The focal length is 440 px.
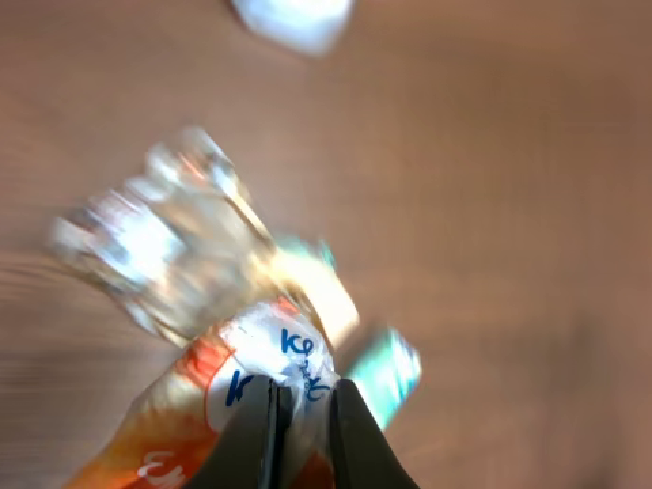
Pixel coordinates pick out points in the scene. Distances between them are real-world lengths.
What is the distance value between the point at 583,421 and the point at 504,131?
0.361m

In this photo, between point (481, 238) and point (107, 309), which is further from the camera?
point (481, 238)

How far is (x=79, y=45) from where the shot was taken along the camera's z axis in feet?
1.146

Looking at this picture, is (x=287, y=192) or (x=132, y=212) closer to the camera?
(x=132, y=212)

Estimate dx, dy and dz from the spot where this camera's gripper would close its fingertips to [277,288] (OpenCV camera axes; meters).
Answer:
(-0.031, 0.000, 0.242)

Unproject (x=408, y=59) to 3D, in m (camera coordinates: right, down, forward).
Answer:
(0.090, -0.205, 0.492)

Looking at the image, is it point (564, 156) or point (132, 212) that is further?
point (564, 156)

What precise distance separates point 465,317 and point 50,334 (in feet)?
1.285

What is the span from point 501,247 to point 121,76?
43.0cm

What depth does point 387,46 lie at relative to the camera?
48.2 cm

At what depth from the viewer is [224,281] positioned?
34.0 cm

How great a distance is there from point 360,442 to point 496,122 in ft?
1.767

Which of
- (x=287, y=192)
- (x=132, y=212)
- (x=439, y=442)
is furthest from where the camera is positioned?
(x=439, y=442)

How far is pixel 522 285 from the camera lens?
20.59 inches

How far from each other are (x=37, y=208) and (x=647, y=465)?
2.439 ft

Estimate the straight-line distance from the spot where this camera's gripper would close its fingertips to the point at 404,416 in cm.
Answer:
37.7

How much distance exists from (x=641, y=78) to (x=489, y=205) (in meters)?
0.380

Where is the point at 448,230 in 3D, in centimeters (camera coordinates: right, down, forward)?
(13.3, -1.5, 48.7)

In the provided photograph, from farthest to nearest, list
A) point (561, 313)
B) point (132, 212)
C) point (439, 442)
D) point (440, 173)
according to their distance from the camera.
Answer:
point (561, 313)
point (440, 173)
point (439, 442)
point (132, 212)

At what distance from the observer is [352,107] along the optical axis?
1.486 ft

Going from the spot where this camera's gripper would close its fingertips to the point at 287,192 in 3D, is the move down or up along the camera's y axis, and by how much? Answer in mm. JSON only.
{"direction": "up", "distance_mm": 83}

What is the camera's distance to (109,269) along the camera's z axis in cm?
31.3

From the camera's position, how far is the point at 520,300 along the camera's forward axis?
0.519 metres

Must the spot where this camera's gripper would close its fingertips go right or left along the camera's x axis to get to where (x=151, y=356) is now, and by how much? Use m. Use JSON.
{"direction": "left", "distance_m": 0.134}

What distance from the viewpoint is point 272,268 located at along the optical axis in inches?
13.36

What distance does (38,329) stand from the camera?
0.314 metres

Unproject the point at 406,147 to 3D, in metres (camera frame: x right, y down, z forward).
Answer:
(0.086, -0.103, 0.476)
